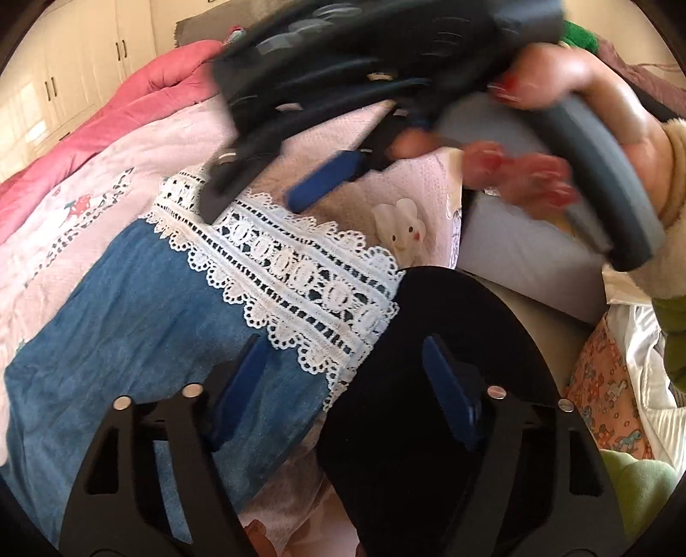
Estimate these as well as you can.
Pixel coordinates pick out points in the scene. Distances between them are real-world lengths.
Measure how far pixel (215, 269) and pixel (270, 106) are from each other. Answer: 4.1 in
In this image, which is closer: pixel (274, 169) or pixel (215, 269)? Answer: pixel (215, 269)
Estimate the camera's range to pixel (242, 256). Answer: 5.6 in
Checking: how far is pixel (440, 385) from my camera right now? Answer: 3.4 in
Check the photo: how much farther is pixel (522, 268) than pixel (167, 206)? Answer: 16.4 in
